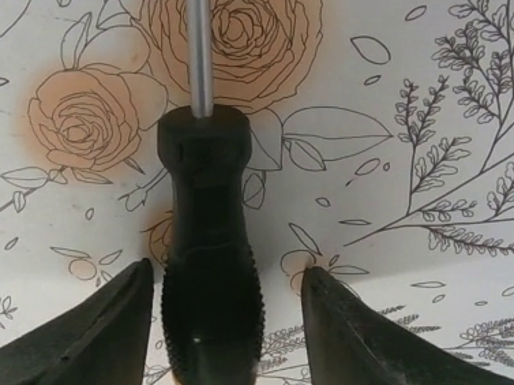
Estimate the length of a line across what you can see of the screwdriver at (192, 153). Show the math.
Real size ~ 2.1 cm
Endpoints: (158, 154), (251, 152)
Apparent size = sqrt((251 - 158)**2 + (154 - 152)**2) = 93 px
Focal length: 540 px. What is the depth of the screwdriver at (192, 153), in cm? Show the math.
Depth = focal length * real size / apparent size = 540 * 2.1 / 93 = 12.2 cm
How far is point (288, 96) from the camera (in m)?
0.12
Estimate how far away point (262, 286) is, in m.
0.15
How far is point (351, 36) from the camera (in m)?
0.12
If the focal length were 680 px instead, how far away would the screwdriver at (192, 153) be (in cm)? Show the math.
Depth = focal length * real size / apparent size = 680 * 2.1 / 93 = 15.4 cm
